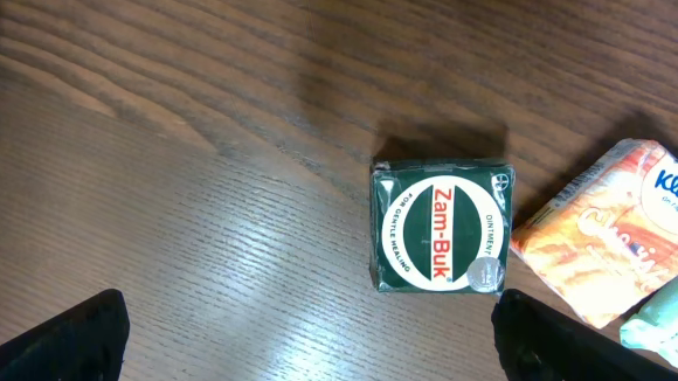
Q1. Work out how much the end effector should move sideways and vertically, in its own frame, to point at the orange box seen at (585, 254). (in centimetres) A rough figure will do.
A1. right: 12 cm; down: 3 cm

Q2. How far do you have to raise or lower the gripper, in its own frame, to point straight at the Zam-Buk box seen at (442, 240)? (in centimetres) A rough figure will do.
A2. down: 3 cm

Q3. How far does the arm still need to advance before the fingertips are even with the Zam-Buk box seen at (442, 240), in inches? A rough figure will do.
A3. 3 in

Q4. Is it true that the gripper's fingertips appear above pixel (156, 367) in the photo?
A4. yes

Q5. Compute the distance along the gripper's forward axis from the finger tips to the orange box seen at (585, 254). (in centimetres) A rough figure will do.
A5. 7 cm

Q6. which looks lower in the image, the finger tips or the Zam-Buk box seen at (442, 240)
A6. the finger tips

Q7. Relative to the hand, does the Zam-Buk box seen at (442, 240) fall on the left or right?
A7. right

